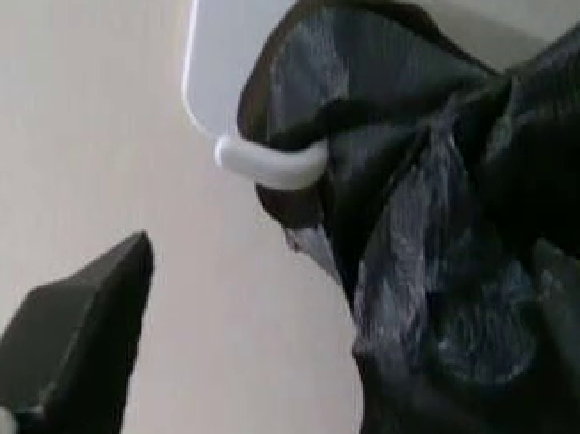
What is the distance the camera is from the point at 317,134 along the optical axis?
0.14 m

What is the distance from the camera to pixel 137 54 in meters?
0.18

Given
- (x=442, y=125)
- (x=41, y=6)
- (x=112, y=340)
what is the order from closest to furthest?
(x=112, y=340)
(x=442, y=125)
(x=41, y=6)

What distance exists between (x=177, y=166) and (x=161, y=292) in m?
0.05

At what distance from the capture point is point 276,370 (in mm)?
219

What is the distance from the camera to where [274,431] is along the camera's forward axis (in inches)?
9.23

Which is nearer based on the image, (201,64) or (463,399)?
(463,399)

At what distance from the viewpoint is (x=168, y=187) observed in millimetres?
199

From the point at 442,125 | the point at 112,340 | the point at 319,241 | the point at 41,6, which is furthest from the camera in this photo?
the point at 41,6

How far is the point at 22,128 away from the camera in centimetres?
21.2

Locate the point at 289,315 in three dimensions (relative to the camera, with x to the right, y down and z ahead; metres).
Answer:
(0.000, 0.026, 0.204)

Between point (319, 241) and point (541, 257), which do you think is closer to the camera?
point (541, 257)

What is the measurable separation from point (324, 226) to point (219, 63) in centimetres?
5.1

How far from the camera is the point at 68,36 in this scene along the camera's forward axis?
0.612ft

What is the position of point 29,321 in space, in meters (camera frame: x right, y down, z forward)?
(-0.046, 0.014, 0.100)

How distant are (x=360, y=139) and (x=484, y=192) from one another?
2.9cm

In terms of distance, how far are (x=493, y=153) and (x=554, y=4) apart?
3.5cm

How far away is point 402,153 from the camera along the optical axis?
0.437 ft

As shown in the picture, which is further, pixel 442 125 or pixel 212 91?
pixel 212 91

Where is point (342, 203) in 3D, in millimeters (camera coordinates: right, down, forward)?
(13, -2, 140)

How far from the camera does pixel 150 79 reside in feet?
0.60

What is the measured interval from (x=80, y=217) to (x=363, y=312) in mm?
127

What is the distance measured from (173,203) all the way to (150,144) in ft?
0.06
